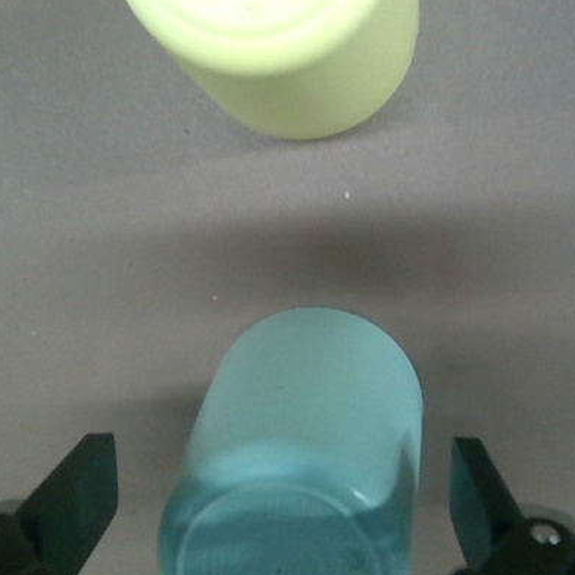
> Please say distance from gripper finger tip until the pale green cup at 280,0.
4.7 in
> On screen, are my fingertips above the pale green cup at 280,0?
no
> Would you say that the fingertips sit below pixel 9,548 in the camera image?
no
